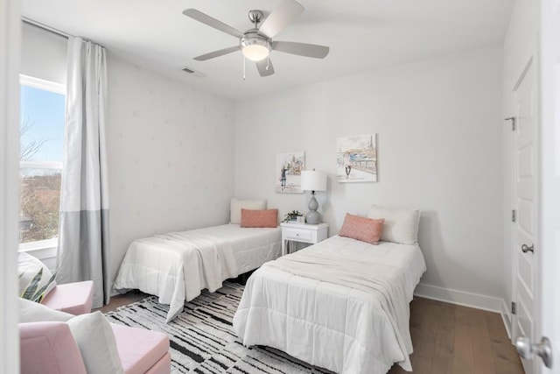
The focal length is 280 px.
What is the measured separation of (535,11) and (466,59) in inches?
59.3

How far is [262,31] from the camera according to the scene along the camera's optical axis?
2.09 m

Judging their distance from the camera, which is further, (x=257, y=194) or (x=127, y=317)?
(x=257, y=194)

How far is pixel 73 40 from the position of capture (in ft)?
8.87

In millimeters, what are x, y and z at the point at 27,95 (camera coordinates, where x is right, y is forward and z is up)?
(-2306, 2570, 831)

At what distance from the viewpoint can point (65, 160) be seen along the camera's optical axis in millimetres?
2674

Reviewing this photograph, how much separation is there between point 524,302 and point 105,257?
3.56m

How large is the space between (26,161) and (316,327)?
9.42 ft

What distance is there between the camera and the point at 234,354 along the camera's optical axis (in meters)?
2.08

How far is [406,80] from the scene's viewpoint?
10.7ft

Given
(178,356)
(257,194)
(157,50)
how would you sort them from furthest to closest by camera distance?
(257,194), (157,50), (178,356)

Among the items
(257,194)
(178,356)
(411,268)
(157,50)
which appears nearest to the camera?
(178,356)

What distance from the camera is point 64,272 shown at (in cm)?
264

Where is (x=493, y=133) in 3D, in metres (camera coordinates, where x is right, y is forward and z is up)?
(2.14, 2.82, 0.53)

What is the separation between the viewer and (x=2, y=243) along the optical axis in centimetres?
41

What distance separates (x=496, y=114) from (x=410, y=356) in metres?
2.41

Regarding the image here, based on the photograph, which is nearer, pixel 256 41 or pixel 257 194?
pixel 256 41

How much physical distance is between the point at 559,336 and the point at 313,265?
1.64 m

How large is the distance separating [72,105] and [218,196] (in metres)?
2.22

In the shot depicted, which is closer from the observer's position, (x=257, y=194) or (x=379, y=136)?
(x=379, y=136)

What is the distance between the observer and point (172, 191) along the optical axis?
12.3 ft

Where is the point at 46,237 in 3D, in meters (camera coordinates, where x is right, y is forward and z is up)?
(-2.25, 2.71, -0.49)

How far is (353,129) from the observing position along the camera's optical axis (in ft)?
11.9
